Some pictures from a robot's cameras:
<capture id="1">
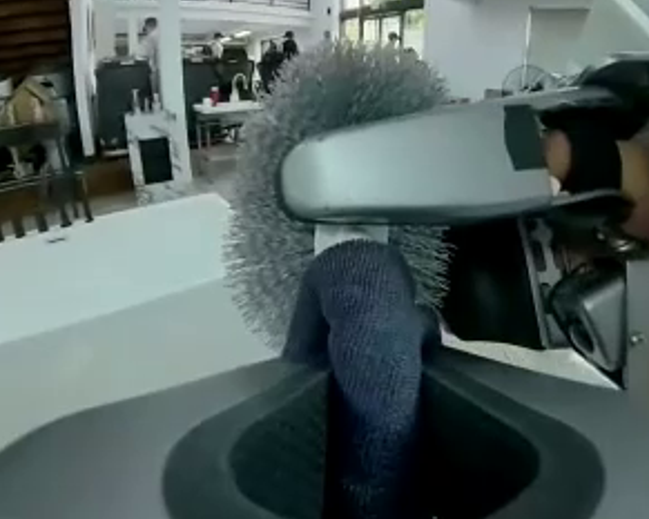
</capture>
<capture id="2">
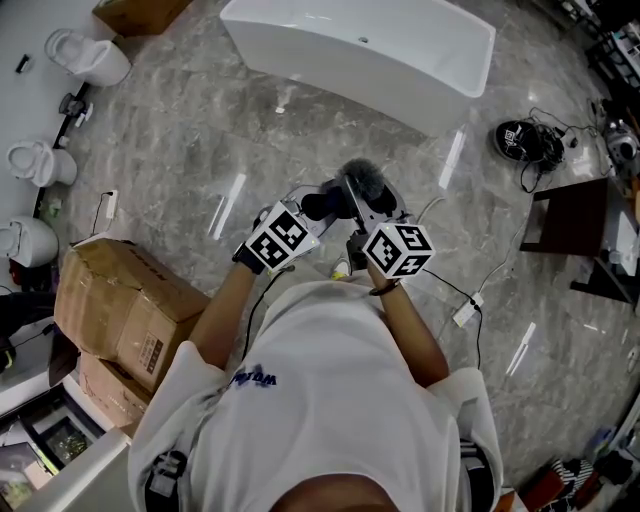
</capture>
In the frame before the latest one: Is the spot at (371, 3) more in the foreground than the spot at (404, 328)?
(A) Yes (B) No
(B) No
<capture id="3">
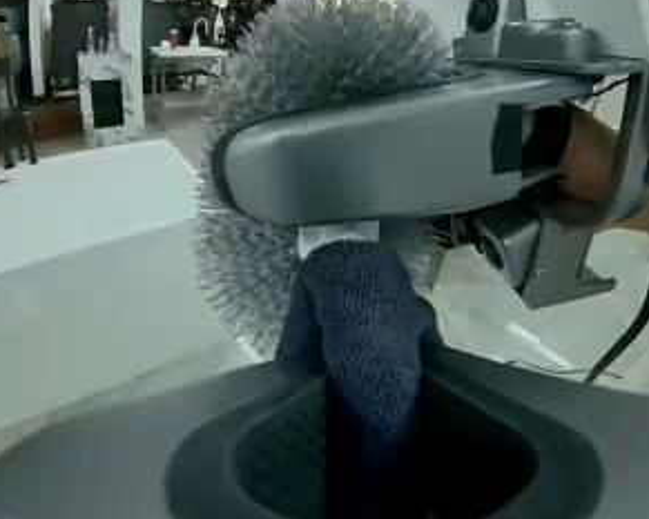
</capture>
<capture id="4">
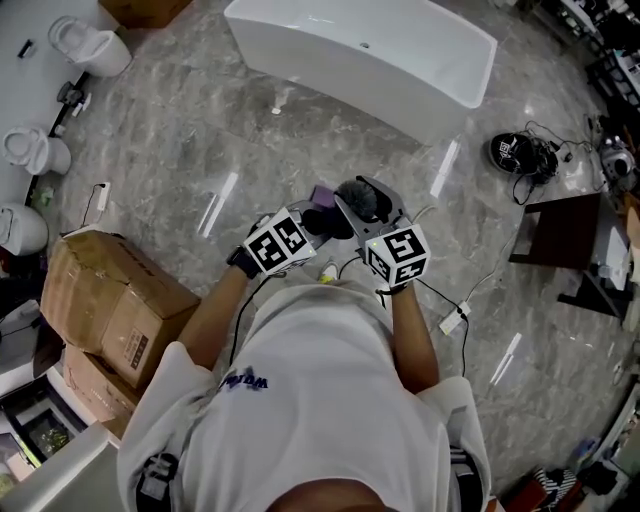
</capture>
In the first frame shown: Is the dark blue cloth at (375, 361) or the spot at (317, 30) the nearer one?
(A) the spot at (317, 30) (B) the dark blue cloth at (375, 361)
(B) the dark blue cloth at (375, 361)
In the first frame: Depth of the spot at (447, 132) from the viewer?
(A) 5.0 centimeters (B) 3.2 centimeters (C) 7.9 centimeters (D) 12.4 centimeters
(C) 7.9 centimeters
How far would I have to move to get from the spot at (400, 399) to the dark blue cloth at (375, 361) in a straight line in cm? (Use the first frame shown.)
1.0 centimeters
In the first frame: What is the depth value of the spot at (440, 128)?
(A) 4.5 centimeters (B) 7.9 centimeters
(B) 7.9 centimeters
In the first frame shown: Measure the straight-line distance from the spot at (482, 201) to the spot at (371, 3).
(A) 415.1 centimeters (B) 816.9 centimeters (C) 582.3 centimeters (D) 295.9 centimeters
(C) 582.3 centimeters
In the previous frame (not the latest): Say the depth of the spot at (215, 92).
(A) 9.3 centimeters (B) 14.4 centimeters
(A) 9.3 centimeters
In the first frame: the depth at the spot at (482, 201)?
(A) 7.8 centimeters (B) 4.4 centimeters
(A) 7.8 centimeters
